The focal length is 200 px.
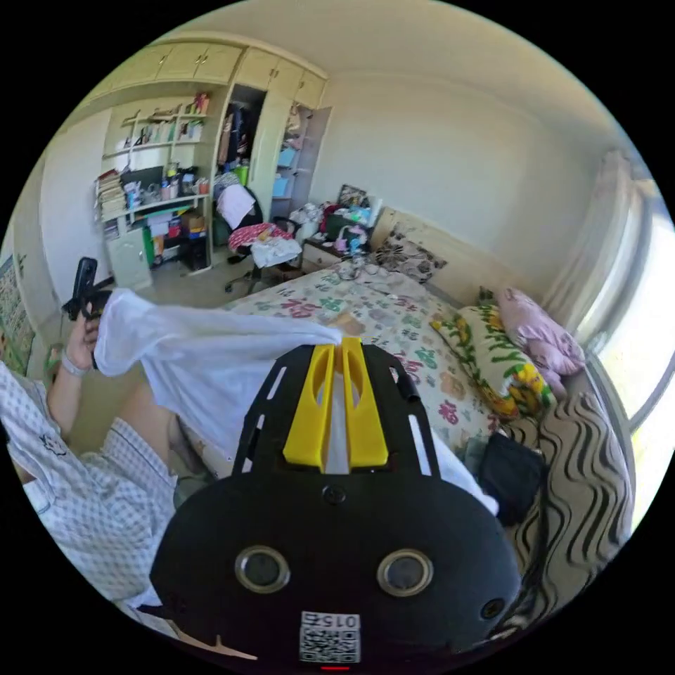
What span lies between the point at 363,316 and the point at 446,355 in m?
0.650

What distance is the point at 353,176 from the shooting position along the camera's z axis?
2034 millimetres

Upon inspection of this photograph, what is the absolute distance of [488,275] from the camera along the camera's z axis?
1.678 m

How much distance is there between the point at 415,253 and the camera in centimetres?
185.7

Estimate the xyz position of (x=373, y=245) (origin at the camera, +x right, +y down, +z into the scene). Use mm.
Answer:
(440, -1133, 2190)

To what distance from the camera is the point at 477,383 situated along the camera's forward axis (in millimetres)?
1092

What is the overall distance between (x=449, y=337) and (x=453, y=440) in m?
0.834

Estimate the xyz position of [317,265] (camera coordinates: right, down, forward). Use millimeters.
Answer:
(-216, -873, 2199)

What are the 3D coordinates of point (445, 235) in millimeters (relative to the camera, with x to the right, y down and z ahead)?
(1189, -1140, 1796)

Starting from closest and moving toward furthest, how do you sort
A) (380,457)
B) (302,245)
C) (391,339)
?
(380,457)
(391,339)
(302,245)

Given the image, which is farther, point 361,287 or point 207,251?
point 207,251

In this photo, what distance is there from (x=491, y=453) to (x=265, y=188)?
10.900 ft

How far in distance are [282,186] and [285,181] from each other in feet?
0.299

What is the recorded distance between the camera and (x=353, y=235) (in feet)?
6.644

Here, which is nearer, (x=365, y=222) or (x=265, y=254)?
(x=265, y=254)

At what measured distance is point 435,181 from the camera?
1575mm

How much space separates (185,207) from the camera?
1.542 metres

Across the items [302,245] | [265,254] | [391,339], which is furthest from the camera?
[302,245]

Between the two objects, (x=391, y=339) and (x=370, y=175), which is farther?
(x=370, y=175)

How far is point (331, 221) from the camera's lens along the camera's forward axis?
210.9cm

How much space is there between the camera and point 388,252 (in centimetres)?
192.7

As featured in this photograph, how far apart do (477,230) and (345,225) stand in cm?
144.4

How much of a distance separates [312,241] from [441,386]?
80.63 inches
